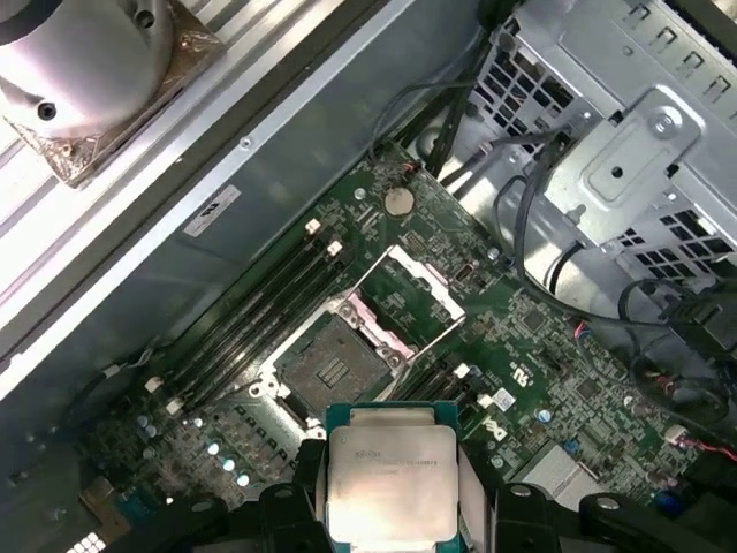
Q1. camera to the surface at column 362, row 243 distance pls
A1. 0.316 m

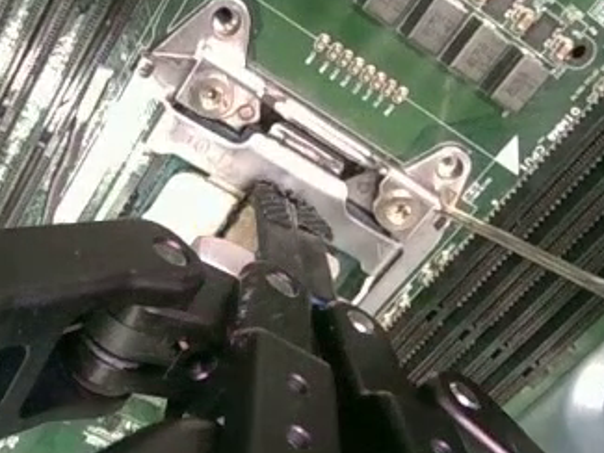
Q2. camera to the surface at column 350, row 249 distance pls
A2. 0.160 m

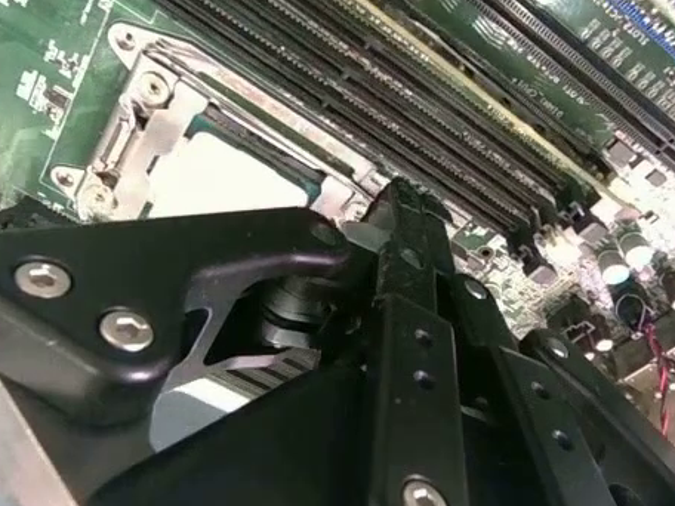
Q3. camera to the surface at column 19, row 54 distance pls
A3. 0.168 m

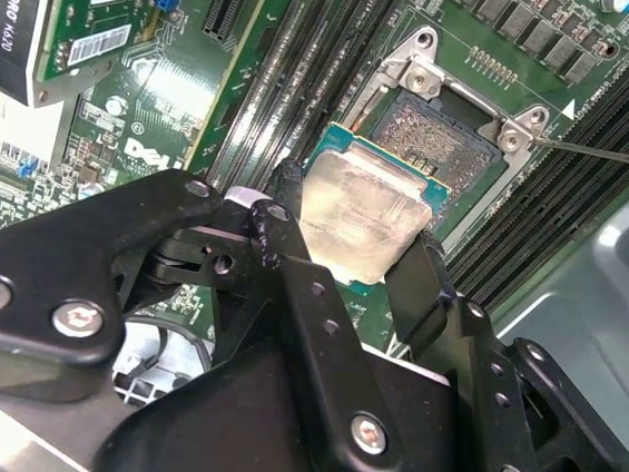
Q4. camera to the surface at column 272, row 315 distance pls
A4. 0.087 m

